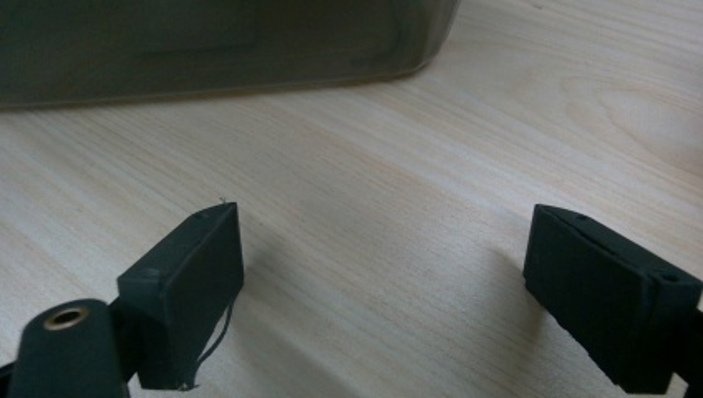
Judging by eye, the point at 614,140 is 13 cm from the camera.
In camera coordinates, the point at 443,161 has a depth of 12 cm.
The depth of the table @ 398,166 is 12 cm.
In this image, the depth of the point at 227,380 is roughly 9 cm.
The point at 589,165 sits 12 cm from the camera.
